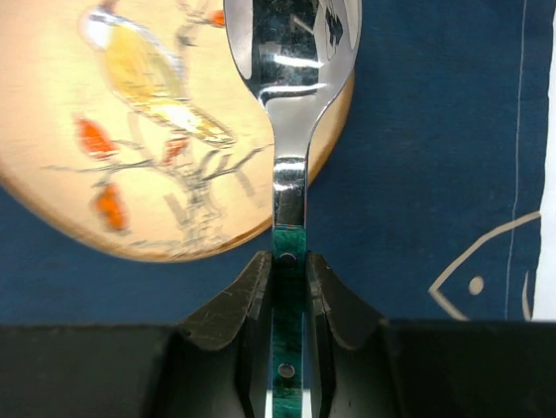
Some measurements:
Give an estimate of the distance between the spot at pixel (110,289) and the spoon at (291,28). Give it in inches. 7.2
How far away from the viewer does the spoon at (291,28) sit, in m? 0.117
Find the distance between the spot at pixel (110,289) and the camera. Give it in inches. 9.0
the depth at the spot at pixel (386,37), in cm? 23.3
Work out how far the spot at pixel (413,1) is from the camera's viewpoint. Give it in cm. 23.3
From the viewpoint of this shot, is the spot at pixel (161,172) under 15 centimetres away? Nope
